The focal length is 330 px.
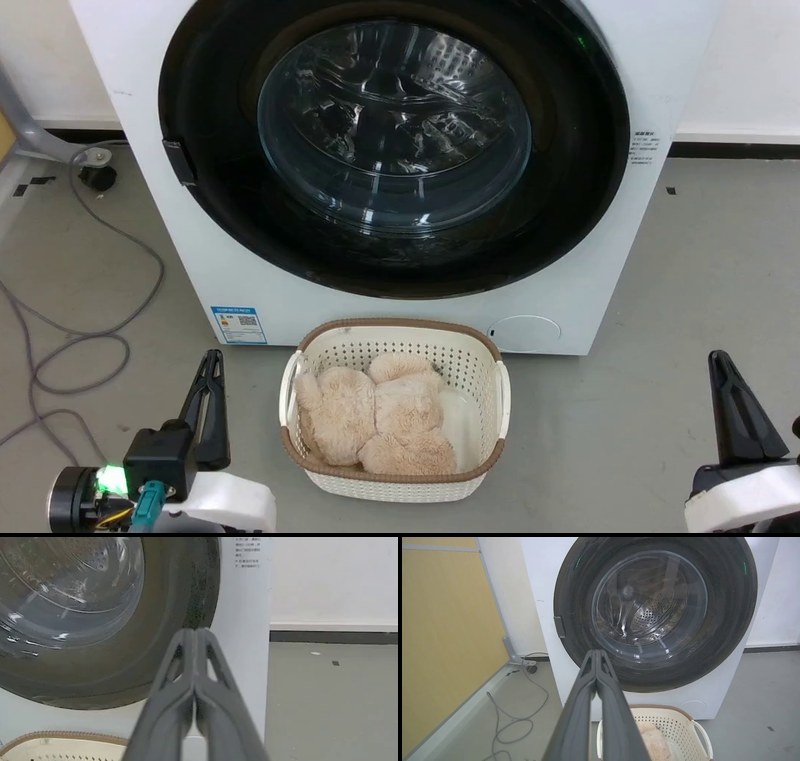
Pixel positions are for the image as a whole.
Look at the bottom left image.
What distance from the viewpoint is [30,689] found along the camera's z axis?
528 millimetres

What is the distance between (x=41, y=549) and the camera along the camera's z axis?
18.84 inches

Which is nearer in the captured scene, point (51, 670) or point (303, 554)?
point (51, 670)

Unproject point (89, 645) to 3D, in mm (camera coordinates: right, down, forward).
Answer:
(-169, -5, 505)

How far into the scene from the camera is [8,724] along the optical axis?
25.45 inches

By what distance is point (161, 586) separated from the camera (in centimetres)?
40.6

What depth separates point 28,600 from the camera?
52.5cm

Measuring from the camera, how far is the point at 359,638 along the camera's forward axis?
1.002 m

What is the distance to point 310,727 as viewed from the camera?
0.777 metres

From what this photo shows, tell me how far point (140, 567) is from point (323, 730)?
0.561 m

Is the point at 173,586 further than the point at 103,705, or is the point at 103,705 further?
the point at 103,705

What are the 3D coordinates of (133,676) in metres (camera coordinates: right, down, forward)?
(-0.096, 0.040, 0.485)

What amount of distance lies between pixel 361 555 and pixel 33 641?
2.654 feet

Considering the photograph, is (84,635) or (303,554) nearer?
(84,635)

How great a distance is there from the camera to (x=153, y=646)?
0.452m

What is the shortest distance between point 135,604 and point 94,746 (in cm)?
28.6

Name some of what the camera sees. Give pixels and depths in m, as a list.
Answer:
- door (35, 549): 0.479 m

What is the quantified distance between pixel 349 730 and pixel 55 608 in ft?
2.179
